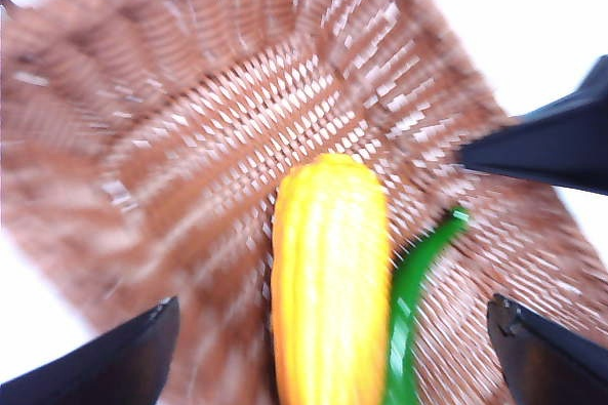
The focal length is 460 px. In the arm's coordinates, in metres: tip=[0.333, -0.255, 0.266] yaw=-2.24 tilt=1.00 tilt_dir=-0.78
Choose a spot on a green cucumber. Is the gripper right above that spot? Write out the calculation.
Green cucumber: pixel (410, 319)
Where the gripper would land: (305, 390)
Error right in the image ≈ 0.053 m
Error up in the image ≈ 0.039 m
Image right, in the arm's axes = (cos(yaw), sin(yaw)) = (cos(-2.24), sin(-2.24)) = (-0.620, -0.784)
Image up, in the arm's axes = (-sin(yaw), cos(yaw)) = (0.784, -0.620)
Move = error right × image right + error up × image up = 0.053 × (-0.620, -0.784) + 0.039 × (0.784, -0.620) = (-0.002, -0.066) m
Goal = tip + move = (0.333, -0.255) + (-0.002, -0.066) = (0.331, -0.321) m
Length of the move = √((-0.002)² + (-0.066)²) = 0.066 m
Lined up (within 0.02 m)? 0.066 ≥ 0.02, so no
